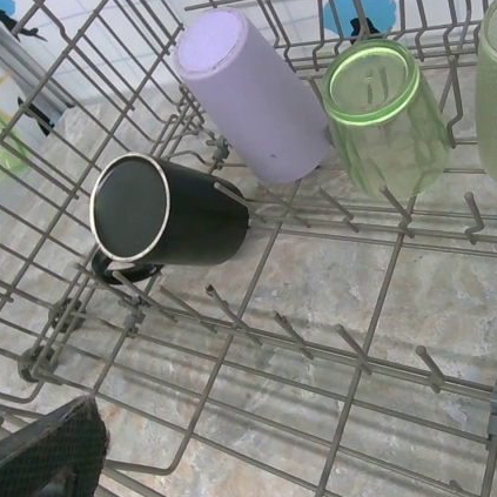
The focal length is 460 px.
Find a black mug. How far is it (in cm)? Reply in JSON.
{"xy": [159, 212], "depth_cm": 31.8}
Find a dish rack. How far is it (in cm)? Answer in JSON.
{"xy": [236, 440], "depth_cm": 34.3}
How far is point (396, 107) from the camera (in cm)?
28.1
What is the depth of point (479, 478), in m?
0.27
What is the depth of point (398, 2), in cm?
49.6
